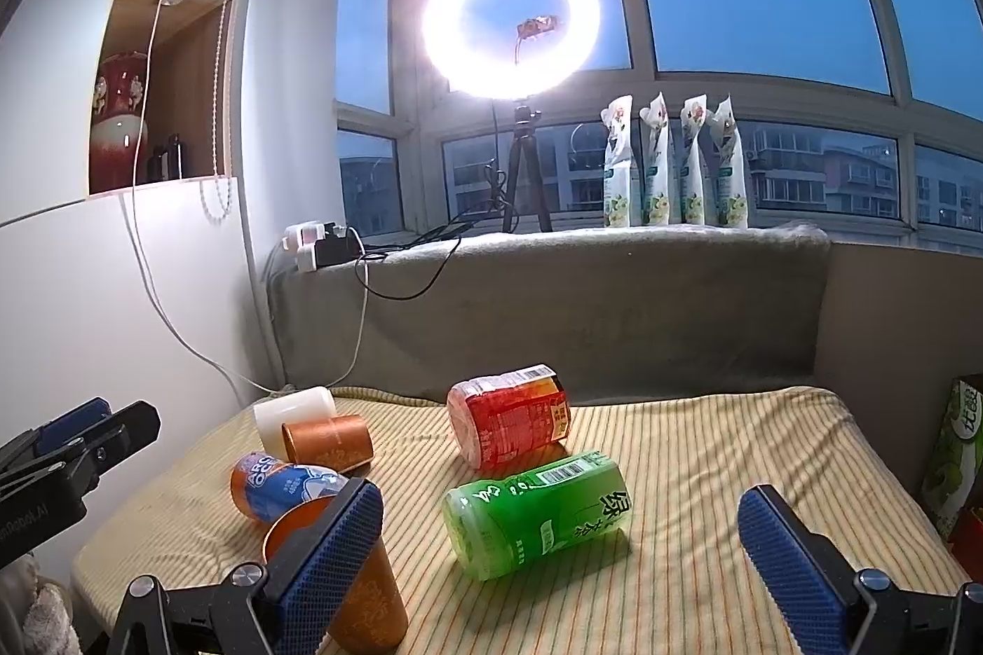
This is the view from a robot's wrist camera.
Give your best guess for how wide the red bottle pack near column 510, row 422 is. Use a full sentence.
Answer:
Measured across, the red bottle pack near column 510, row 422 comes to 2.9 inches.
Please identify which of the worktop near column 695, row 621 and the red bottle pack near column 510, row 422 is nearest the camera. Use a full sentence.
Answer:
The worktop near column 695, row 621 and the red bottle pack near column 510, row 422 differ in depth, and the closer of them is the worktop.
length the red bottle pack near column 510, row 422 please
Use a full sentence.
Answer:
Measured end to end, the red bottle pack near column 510, row 422 is approximately 4.2 inches.
How far is the green bottle pack near column 538, row 516 to the red bottle pack near column 510, row 422? Use a full sentence.
Answer:
The distance separating the green bottle pack near column 538, row 516 and the red bottle pack near column 510, row 422 is roughly 4.9 inches.
